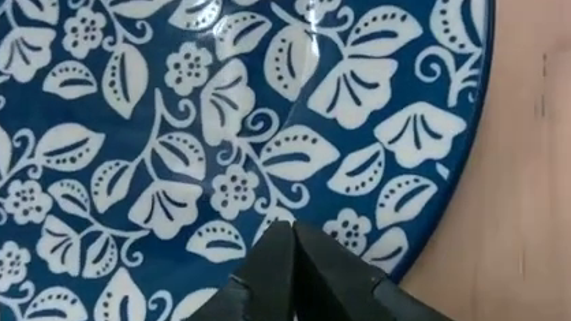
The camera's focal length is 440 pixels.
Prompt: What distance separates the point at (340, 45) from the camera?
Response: 11.1 cm

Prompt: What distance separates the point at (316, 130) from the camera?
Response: 11.0 cm

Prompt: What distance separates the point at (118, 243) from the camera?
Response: 11.7 cm

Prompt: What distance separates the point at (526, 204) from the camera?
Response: 9.6 cm

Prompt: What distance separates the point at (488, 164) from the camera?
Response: 10.0 cm

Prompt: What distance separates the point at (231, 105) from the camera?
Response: 11.6 cm

